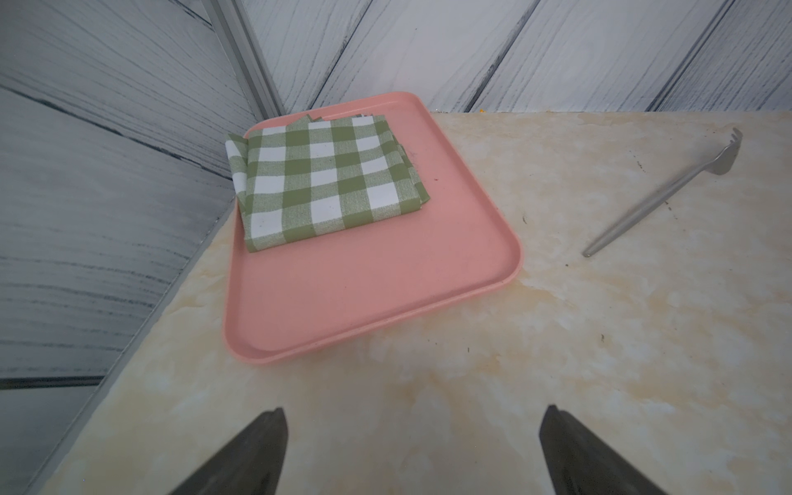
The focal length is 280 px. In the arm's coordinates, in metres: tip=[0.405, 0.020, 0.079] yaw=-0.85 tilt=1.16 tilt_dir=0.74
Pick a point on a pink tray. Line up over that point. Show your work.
Pink tray: pixel (314, 291)
Going straight down, the gripper lands at: (409, 446)
Gap right in the picture ≈ -0.068 m
Gap up in the picture ≈ 0.091 m
Picture right, in the arm's axes = (cos(yaw), sin(yaw)) = (cos(-0.85), sin(-0.85)) = (0.660, -0.751)
Picture up, in the arm's axes = (-sin(yaw), cos(yaw)) = (0.751, 0.660)
Move = gap right · picture right + gap up · picture up = -0.068 · (0.660, -0.751) + 0.091 · (0.751, 0.660) = (0.023, 0.111) m
New position = tip + move = (0.405, 0.020) + (0.023, 0.111) = (0.428, 0.131) m
Distance to move = √(0.023² + 0.111²) = 0.113 m
Already lined up (within 0.02 m)? 0.113 ≥ 0.02, so no
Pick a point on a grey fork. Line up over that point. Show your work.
Grey fork: pixel (722, 163)
Going straight down, the gripper lands at: (409, 446)
Gap right in the picture ≈ 0.297 m
Gap up in the picture ≈ 0.206 m
Picture right, in the arm's axes = (cos(yaw), sin(yaw)) = (cos(-0.85), sin(-0.85)) = (0.660, -0.751)
Picture up, in the arm's axes = (-sin(yaw), cos(yaw)) = (0.751, 0.660)
Move = gap right · picture right + gap up · picture up = 0.297 · (0.660, -0.751) + 0.206 · (0.751, 0.660) = (0.351, -0.087) m
New position = tip + move = (0.405, 0.020) + (0.351, -0.087) = (0.756, -0.067) m
Distance to move = √(0.351² + (-0.087)²) = 0.362 m
Already lined up (within 0.02 m)? 0.362 ≥ 0.02, so no
